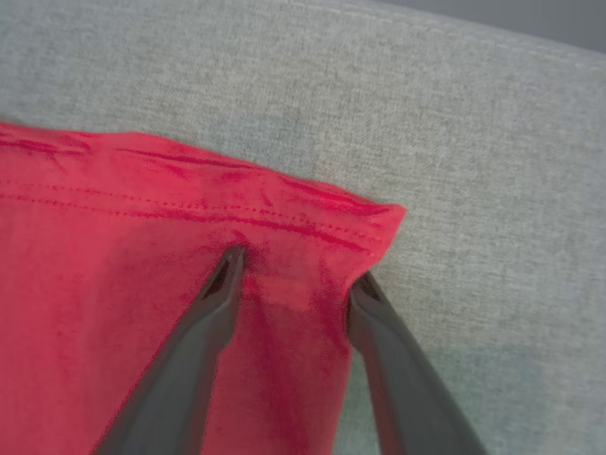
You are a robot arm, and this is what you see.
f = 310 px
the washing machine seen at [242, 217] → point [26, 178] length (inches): not in view
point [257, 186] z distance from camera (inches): 4.7
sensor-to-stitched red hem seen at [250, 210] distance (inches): 4.6
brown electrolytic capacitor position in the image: no brown electrolytic capacitor in this image
